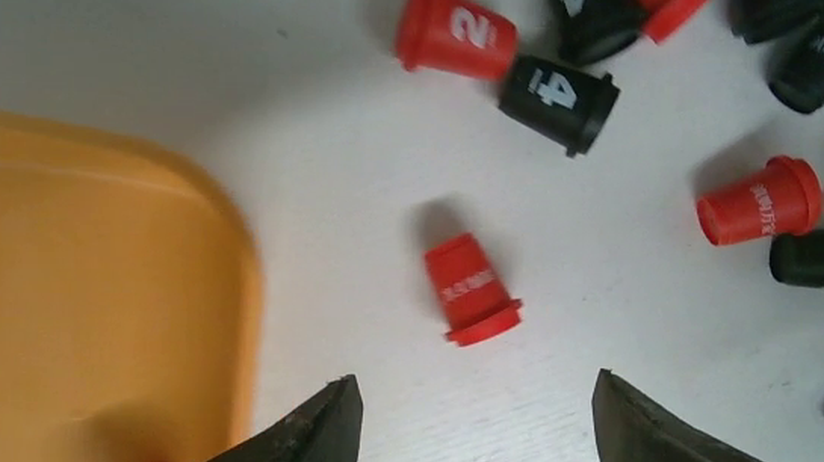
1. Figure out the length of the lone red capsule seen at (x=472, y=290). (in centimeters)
Around 4.3cm
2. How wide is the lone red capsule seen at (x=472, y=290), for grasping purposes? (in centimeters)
Around 2.7cm
